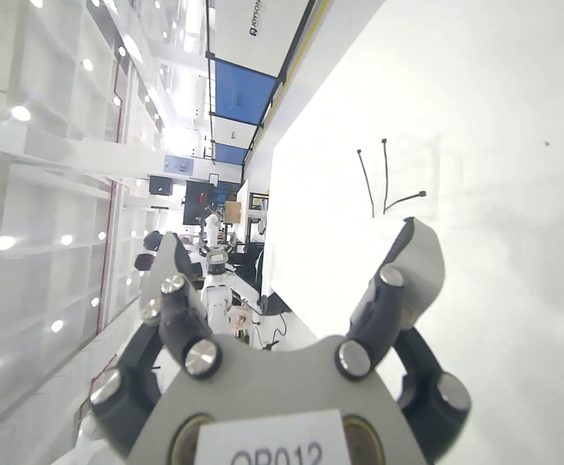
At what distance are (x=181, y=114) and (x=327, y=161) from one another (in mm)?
6259

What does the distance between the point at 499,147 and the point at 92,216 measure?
620.4 cm

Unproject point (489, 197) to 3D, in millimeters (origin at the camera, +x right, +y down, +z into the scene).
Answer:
(176, -20, 173)

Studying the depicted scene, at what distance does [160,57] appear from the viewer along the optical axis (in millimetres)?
4610

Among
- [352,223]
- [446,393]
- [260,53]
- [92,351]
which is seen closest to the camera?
[446,393]

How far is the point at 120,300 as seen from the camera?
5.349 meters

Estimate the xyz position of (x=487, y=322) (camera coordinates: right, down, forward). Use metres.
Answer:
(0.164, 0.084, 0.162)

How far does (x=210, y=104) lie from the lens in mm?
3487

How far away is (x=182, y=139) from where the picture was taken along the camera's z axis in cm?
538.9

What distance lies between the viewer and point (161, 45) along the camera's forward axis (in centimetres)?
444.2

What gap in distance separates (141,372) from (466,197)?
0.866 feet

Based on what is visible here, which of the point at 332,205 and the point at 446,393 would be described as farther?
the point at 332,205

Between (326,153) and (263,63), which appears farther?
(263,63)

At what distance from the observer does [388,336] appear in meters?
0.065

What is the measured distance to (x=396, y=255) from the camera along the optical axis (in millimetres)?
85

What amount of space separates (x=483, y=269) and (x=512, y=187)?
0.231 feet

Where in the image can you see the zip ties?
[386, 176]

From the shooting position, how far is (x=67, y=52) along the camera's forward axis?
12.072 ft
